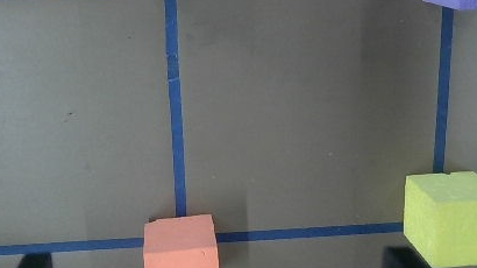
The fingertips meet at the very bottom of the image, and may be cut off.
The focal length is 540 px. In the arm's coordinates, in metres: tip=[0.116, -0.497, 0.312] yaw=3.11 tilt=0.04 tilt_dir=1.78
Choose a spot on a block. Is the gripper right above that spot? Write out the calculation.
Block: pixel (455, 212)
Spot straight below the gripper: (185, 78)
Gap right in the image: about 0.214 m
Gap up in the image: about -0.106 m
Image right, in the arm's axes = (cos(yaw), sin(yaw)) = (cos(3.11), sin(3.11)) = (-1.000, 0.032)
Image up, in the arm's axes = (-sin(yaw), cos(yaw)) = (-0.032, -1.000)
Move = gap right * image right + gap up * image up = 0.214 * (-1.000, 0.032) + (-0.106) * (-0.032, -1.000) = (-0.211, 0.113) m
Target = tip + move = (0.116, -0.497) + (-0.211, 0.113) = (-0.095, -0.384) m
Length of the move = sqrt((-0.211)^2 + 0.113^2) = 0.239 m
Lined up (within 0.02 m)? 0.239 >= 0.02, so no
